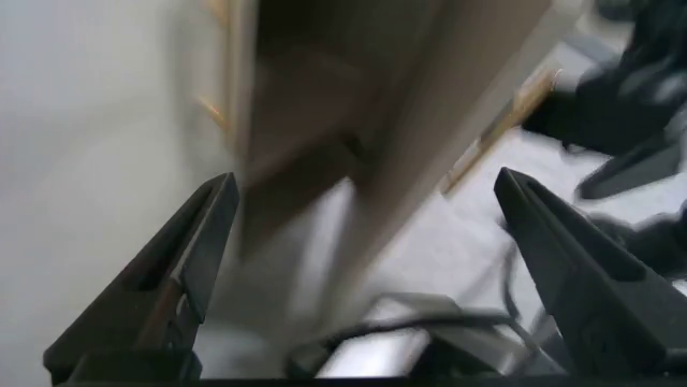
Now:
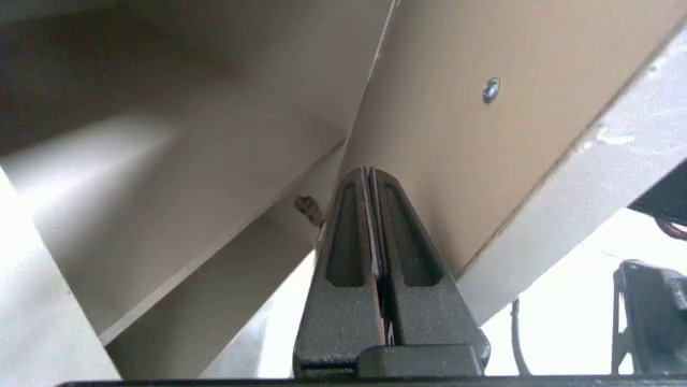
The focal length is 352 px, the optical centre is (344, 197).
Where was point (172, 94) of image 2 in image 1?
[283, 45]
